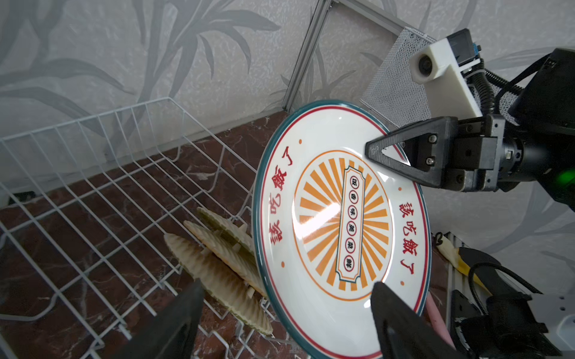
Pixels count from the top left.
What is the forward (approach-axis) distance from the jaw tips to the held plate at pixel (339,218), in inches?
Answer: Around 3.3 in forward.
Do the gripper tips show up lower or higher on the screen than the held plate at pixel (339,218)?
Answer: The gripper tips are lower in the camera image.
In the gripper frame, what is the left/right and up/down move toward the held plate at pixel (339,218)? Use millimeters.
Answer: It's 47 mm right and 23 mm down.
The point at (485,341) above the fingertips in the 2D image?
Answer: No.
